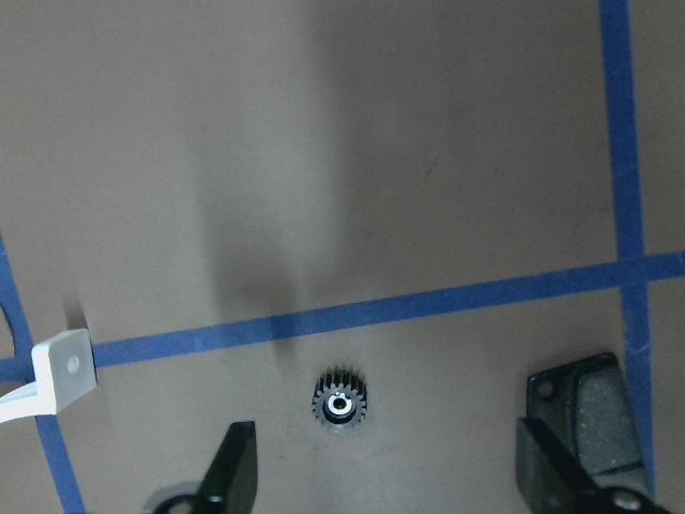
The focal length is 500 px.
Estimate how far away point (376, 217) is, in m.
0.187
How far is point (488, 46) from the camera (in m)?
0.174
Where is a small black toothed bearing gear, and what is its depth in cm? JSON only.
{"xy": [338, 402], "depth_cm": 19.6}
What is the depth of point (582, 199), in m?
0.184
